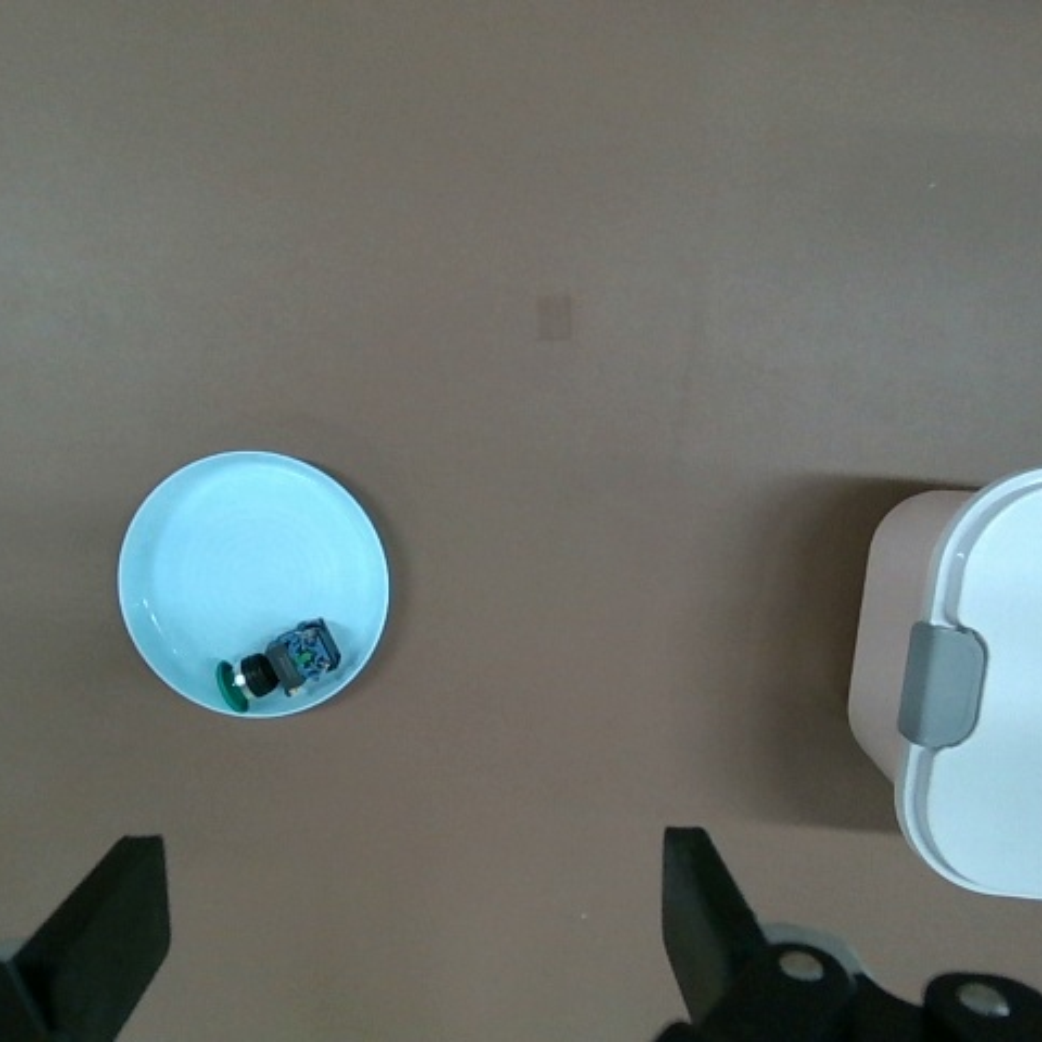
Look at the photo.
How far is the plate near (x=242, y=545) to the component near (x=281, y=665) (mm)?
88 mm
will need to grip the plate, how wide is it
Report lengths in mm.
186 mm
